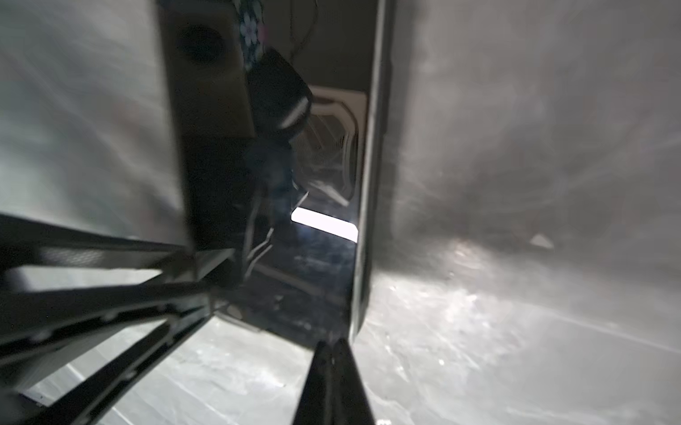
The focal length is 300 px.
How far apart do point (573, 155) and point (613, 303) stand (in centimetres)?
4.7

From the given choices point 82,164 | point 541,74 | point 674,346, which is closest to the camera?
point 541,74

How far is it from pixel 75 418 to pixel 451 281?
0.12 m

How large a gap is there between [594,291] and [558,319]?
14mm

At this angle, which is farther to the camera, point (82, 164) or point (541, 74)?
point (82, 164)

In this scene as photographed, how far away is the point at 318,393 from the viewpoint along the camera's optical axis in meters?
0.07

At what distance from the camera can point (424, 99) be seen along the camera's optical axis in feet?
0.28

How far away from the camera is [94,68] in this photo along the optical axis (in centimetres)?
11.0

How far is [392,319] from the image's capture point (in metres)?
0.12

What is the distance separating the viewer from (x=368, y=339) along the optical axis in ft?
0.43

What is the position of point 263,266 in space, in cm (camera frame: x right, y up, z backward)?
(-3.1, -2.0, -12.1)

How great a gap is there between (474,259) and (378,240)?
31mm

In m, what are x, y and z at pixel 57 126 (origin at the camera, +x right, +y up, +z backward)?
(-0.129, 0.037, -0.129)

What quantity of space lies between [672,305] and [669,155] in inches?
1.71

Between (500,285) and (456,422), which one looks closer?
(500,285)

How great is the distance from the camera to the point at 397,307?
0.391 ft

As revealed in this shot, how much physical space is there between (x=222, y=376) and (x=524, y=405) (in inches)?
5.78

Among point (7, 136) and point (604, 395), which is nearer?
point (604, 395)

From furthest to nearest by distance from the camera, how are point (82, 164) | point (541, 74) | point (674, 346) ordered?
point (82, 164) → point (674, 346) → point (541, 74)

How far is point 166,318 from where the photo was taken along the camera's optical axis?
11.7 centimetres

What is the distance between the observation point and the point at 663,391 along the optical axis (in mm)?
104

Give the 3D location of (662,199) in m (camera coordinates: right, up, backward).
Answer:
(0.082, 0.003, -0.080)

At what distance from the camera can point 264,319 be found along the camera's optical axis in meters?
0.13
